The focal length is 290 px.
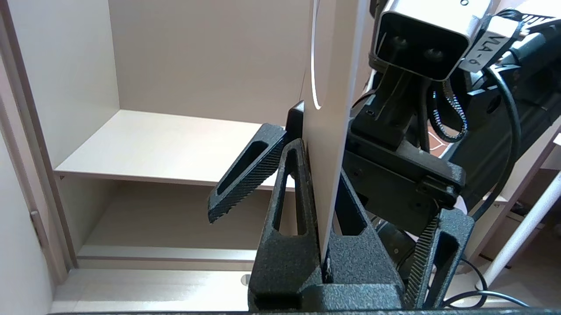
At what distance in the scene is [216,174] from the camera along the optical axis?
34.60 inches
